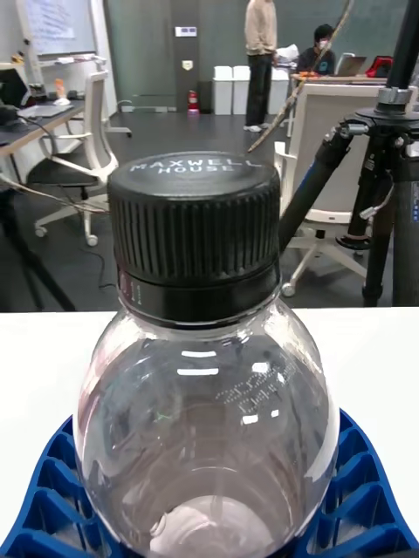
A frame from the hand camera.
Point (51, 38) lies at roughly 283 cm from the camera.
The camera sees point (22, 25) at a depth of 240 cm.
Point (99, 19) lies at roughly 491 cm from the camera.
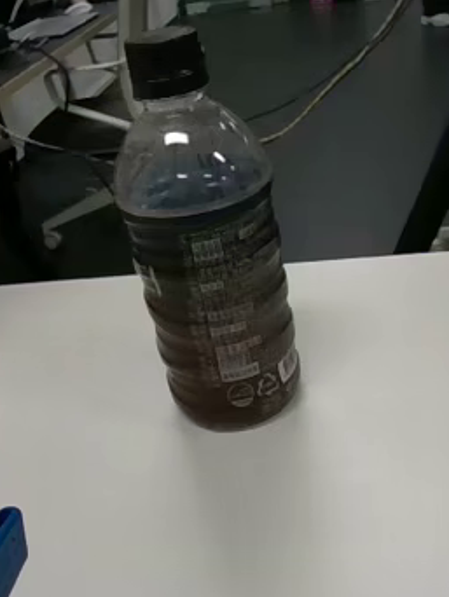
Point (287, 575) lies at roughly 26 cm from the camera.
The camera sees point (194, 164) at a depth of 28 cm.
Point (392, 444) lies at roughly 31 cm from the camera.
